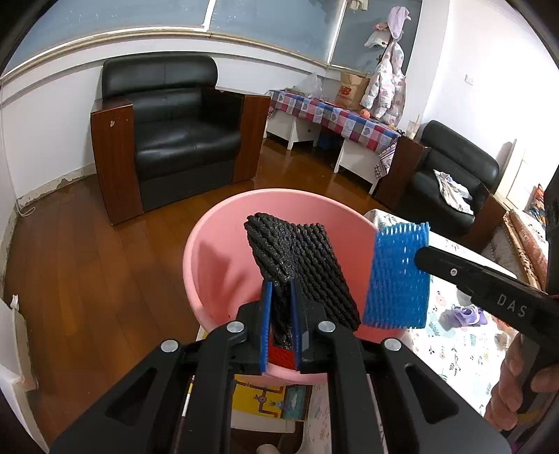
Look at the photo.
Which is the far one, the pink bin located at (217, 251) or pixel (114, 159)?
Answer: pixel (114, 159)
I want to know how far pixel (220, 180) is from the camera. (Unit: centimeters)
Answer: 112.5 centimeters
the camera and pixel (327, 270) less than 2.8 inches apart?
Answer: no
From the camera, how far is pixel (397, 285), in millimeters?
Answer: 152 millimeters
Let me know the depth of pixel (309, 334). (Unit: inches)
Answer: 3.0 inches
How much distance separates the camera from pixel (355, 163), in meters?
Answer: 1.574 meters
